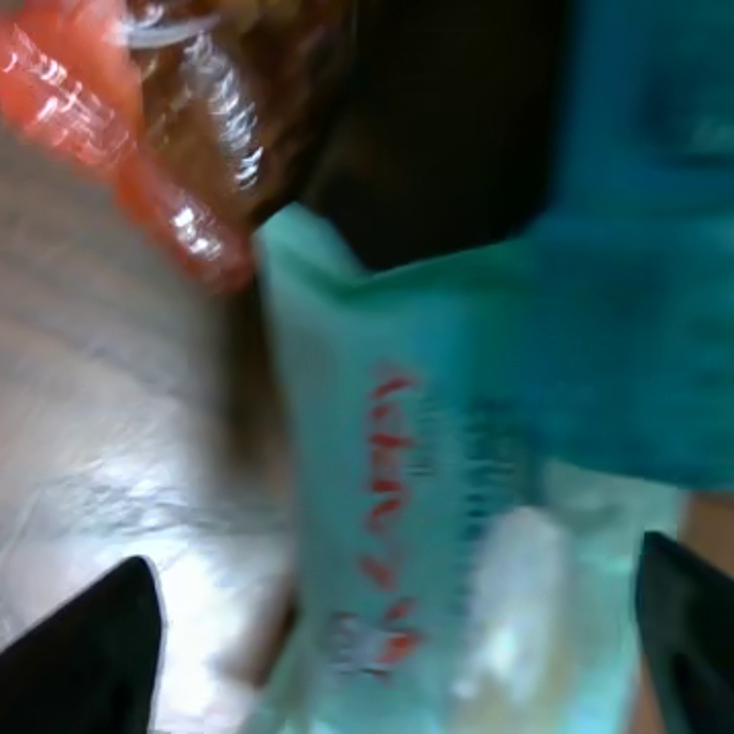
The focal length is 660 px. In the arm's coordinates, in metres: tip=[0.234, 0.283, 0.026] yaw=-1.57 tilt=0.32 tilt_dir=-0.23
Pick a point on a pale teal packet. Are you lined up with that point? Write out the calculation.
Pale teal packet: at (425, 490)
Spot straight below the gripper: (374, 595)
Gap right in the picture: about 0.007 m
Gap up in the picture: about 0.015 m
Picture right, in the arm's axes = (cos(yaw), sin(yaw)) = (cos(-1.57), sin(-1.57)) = (0.001, -1.000)
Picture up, in the arm's axes = (-sin(yaw), cos(yaw)) = (1.000, 0.001)
Move = gap right * picture right + gap up * picture up = 0.007 * (0.001, -1.000) + 0.015 * (1.000, 0.001) = (0.015, -0.007) m
Target = tip + move = (0.234, 0.283) + (0.015, -0.007) = (0.249, 0.276) m
Distance to move = sqrt(0.015^2 + (-0.007)^2) = 0.017 m
Lined up (within 0.02 m)? 0.017 < 0.02, so yes
